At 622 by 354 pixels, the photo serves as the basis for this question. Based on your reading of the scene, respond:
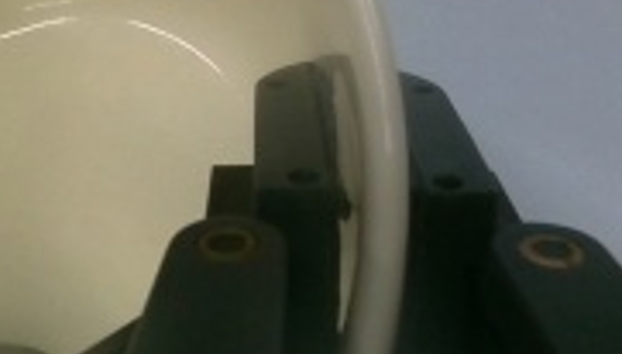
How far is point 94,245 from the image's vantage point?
0.387 ft

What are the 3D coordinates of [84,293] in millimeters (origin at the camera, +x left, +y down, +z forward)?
(35, 18, 117)

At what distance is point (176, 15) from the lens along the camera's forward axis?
11.2 centimetres

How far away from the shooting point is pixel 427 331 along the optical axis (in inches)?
3.19

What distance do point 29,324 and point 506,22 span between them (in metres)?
0.09

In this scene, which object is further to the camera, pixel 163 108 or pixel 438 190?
pixel 163 108

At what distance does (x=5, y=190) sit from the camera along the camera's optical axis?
0.400ft

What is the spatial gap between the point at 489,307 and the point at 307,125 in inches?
1.09

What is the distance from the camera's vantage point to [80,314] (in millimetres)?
117

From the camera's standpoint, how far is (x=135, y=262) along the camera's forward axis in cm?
11.6

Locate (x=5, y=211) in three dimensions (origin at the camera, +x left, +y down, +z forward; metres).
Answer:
(0.050, 0.006, 0.122)

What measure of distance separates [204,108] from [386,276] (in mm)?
49

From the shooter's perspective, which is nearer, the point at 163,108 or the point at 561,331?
the point at 561,331

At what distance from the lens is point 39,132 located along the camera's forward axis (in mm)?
122

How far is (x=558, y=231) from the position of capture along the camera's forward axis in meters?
0.07

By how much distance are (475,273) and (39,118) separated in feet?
0.26

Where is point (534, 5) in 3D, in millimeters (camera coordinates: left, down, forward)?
(-38, -29, 127)

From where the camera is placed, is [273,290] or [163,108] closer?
[273,290]

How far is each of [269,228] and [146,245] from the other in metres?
0.05

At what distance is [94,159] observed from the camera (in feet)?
0.39

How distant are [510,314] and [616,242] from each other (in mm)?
61
